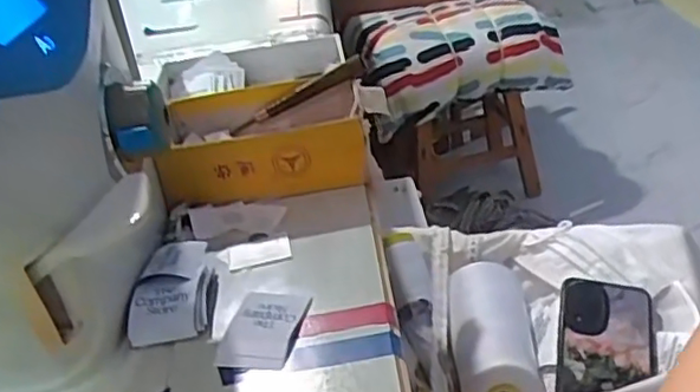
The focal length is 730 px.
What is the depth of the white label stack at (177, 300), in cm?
42.7
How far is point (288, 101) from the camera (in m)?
0.552
